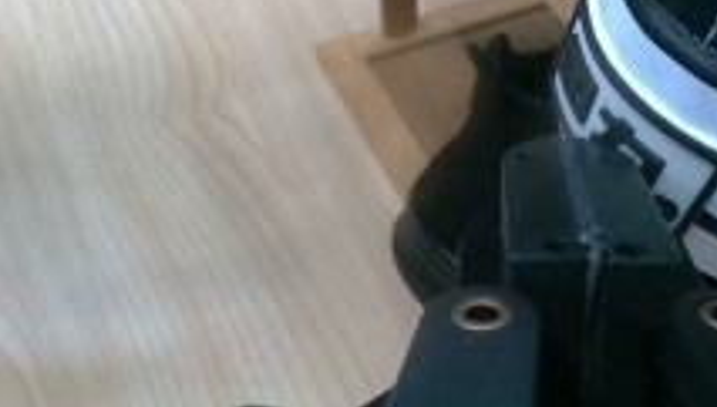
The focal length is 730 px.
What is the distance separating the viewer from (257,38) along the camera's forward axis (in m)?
0.420

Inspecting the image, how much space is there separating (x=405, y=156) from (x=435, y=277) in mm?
91

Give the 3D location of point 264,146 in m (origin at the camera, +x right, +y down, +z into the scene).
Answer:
(-0.045, -0.029, 0.375)

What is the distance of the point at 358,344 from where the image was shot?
310mm

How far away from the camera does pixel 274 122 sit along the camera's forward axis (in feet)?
1.257

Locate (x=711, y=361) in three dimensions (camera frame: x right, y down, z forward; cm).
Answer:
(3.2, 1.5, 6.3)

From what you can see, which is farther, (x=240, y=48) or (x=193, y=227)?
(x=240, y=48)

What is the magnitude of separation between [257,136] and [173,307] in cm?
9.7

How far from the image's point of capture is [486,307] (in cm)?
7.6

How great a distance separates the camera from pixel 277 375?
1.001 feet

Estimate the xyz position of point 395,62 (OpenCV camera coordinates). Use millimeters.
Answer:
(21, -76, 395)

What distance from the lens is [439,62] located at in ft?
1.294

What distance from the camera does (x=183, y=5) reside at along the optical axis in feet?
1.439

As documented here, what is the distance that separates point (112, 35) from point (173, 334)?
190mm

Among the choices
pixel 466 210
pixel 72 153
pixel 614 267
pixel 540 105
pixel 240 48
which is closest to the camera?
pixel 614 267

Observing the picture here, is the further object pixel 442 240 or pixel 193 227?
pixel 193 227

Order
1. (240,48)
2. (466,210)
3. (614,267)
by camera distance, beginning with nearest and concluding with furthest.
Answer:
1. (614,267)
2. (466,210)
3. (240,48)

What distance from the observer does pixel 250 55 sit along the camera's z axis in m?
0.412

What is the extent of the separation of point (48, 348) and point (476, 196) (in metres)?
0.185

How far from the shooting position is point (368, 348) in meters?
0.309

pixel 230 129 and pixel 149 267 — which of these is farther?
pixel 230 129

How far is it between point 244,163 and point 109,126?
0.237 ft

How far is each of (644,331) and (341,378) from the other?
23.5 centimetres
